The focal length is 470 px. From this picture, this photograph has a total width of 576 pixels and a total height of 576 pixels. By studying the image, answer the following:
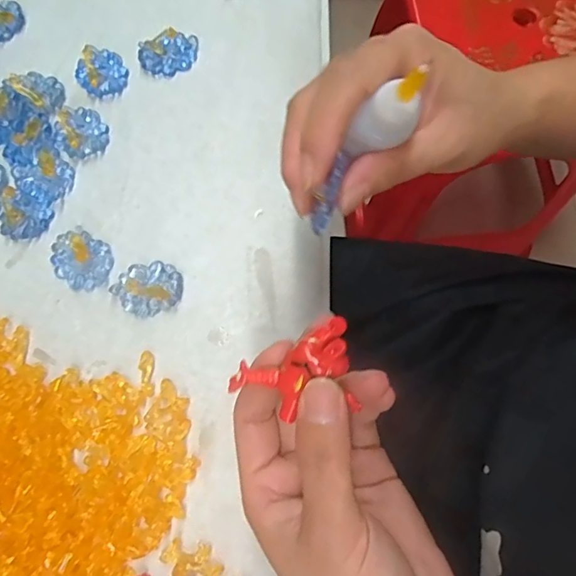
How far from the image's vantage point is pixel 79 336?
25.8cm

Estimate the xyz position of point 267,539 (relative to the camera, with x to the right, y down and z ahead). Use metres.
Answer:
(-0.008, 0.094, 0.175)

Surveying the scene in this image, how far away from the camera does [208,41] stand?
311 millimetres

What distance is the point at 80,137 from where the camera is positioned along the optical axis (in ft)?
0.945

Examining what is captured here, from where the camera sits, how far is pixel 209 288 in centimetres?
26.6

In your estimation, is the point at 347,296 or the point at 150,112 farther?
the point at 347,296

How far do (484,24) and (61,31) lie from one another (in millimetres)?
534

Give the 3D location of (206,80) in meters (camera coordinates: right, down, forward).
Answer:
(-0.053, -0.136, 0.305)

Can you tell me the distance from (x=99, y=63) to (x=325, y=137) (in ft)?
0.693

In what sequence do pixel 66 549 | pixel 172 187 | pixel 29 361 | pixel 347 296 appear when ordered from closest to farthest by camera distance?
pixel 66 549, pixel 29 361, pixel 172 187, pixel 347 296

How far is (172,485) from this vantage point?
0.233m

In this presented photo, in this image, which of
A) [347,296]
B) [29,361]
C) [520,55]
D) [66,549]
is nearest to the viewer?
[66,549]

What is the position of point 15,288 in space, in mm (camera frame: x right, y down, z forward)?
(-155, 1, 266)

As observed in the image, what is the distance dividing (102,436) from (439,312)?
24.7 centimetres

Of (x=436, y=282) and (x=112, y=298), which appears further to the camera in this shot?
(x=436, y=282)

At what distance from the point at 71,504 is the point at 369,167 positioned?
0.687 ft

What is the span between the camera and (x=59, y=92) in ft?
0.980

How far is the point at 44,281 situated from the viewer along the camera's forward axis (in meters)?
0.266

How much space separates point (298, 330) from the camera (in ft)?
0.838

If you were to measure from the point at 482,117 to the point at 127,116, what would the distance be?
0.212 m

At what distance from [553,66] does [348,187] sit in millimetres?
147

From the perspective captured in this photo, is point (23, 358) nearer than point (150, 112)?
Yes

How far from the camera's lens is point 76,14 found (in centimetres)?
31.3
